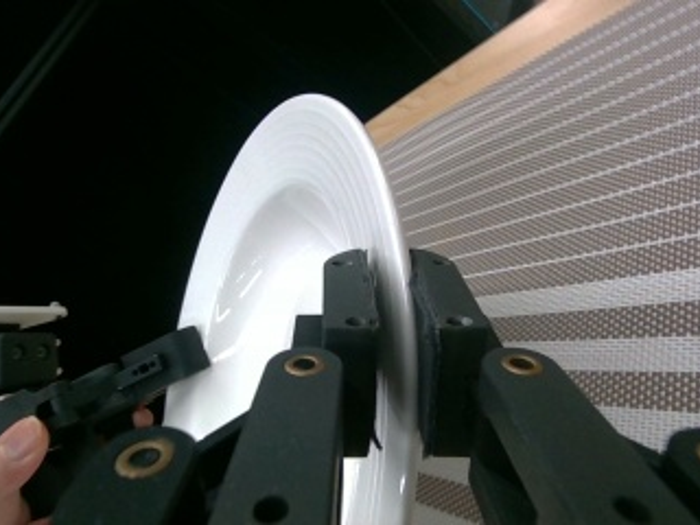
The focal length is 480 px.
Which sits further from the lens, point [471, 36] or point [217, 228]?
Answer:
point [471, 36]
What is the distance between the camera and the carried white soup plate at pixel [289, 219]? If something is missing from the image, reply "absent".
Answer:
approx. 8.2 in
Range to point [631, 200]?
Answer:
approx. 7.0 in
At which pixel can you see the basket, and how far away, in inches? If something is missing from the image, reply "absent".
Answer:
absent
